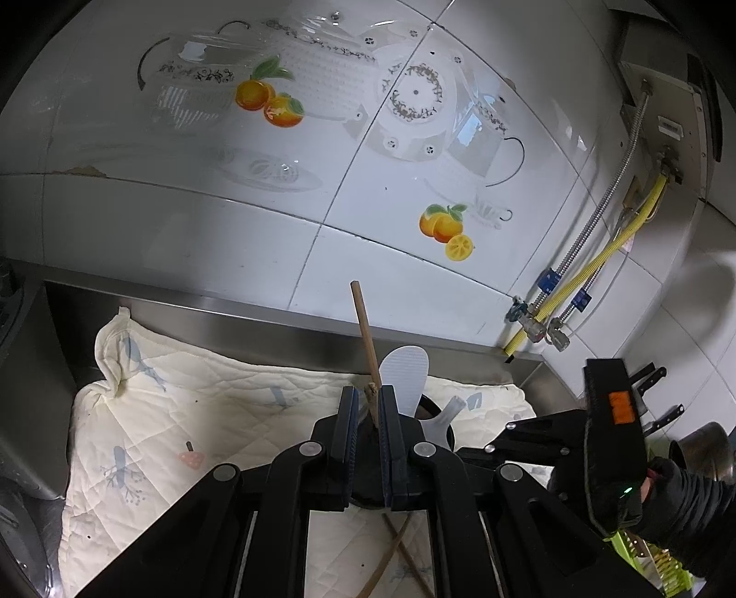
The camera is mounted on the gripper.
Prompt: Let me know the depth of the point at (x=292, y=184). In mm, please. A rough figure will do.
Response: 234 millimetres

Prompt: Let me know the depth of the point at (x=486, y=150). In mm, please. A rough figure will do.
Response: 264 millimetres

Prompt: Let me know the depth of the holder at pixel (x=442, y=414). In mm, please. A rough figure will do.
Response: 279 millimetres

Prompt: Let me know the depth of the point at (x=343, y=139). In mm, please. A rough figure will do.
Response: 219 millimetres

